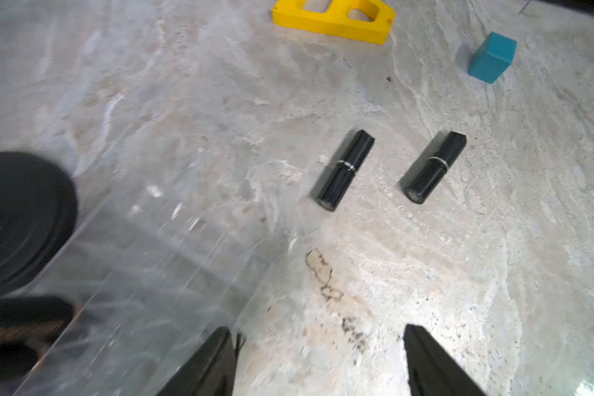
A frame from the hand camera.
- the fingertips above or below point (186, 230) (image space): Below.
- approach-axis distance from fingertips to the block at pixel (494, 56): 22.8 cm.
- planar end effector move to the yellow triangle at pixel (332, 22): 1.5 cm right; 12.7 cm up.
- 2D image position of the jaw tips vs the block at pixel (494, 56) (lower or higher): Lower.
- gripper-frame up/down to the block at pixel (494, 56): 9.6 cm up.
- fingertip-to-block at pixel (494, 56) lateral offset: 18.1 cm right.
